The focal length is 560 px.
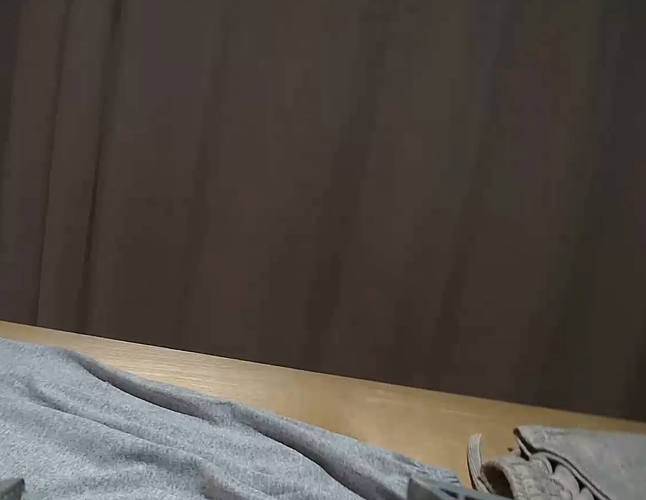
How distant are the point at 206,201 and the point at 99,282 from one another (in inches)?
9.67

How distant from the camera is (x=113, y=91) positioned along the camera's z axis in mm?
945

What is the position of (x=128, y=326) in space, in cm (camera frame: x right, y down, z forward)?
(-35.6, 13.5, 99.7)

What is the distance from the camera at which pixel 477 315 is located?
3.518 ft

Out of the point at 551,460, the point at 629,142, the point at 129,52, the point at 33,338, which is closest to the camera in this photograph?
the point at 551,460

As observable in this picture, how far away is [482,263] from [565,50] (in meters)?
0.395

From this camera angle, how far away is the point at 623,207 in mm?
1066

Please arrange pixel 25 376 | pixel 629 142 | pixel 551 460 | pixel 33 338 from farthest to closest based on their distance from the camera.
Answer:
pixel 629 142
pixel 33 338
pixel 551 460
pixel 25 376

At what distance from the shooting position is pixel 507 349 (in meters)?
1.086

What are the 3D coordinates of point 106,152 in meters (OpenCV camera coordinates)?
(-0.369, -0.179, 0.954)

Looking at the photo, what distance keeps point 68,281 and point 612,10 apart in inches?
42.66

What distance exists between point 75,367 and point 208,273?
0.628 m

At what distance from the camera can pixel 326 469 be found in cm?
31.8

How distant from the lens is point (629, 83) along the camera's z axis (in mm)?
1038

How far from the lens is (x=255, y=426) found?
1.120 feet

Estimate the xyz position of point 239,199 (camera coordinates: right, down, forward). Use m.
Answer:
(-0.143, -0.094, 1.001)

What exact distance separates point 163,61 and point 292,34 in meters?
0.223

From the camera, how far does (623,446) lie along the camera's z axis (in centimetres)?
42.1

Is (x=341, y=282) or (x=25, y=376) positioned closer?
(x=25, y=376)

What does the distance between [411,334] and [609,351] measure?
39.0cm

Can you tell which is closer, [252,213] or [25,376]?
[25,376]

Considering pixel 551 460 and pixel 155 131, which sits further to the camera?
pixel 155 131

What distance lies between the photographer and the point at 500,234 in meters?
1.053
